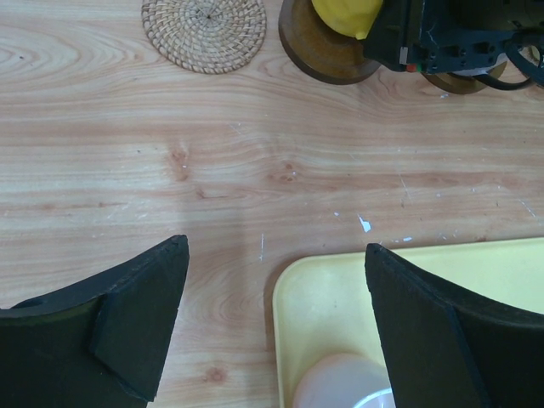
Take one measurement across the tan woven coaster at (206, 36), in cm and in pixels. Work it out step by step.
Actual size: about 10.0 cm
Edges: (148, 36), (263, 36)
Apparent size = 263 - 148 = 115 px
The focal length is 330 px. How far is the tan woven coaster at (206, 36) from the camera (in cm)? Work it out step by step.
Depth = focal length * actual size / apparent size = 330 * 10.0 / 115 = 28.7 cm
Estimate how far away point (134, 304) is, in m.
0.094
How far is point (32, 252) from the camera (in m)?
0.242
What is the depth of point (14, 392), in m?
0.057
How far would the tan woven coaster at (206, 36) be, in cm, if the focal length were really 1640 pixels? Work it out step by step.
Depth = focal length * actual size / apparent size = 1640 * 10.0 / 115 = 142.6 cm
